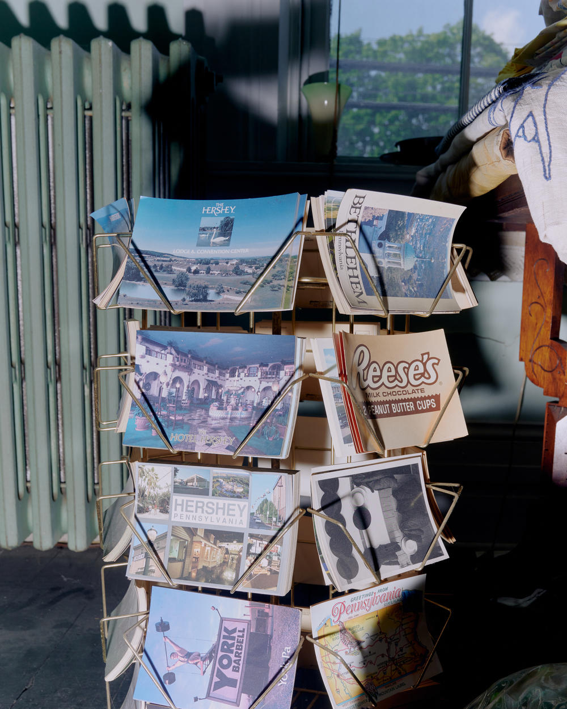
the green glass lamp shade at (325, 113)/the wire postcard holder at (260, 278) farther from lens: The green glass lamp shade
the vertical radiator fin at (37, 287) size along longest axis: 29.5in
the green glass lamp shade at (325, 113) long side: 4.9in
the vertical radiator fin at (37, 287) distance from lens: 40.9in
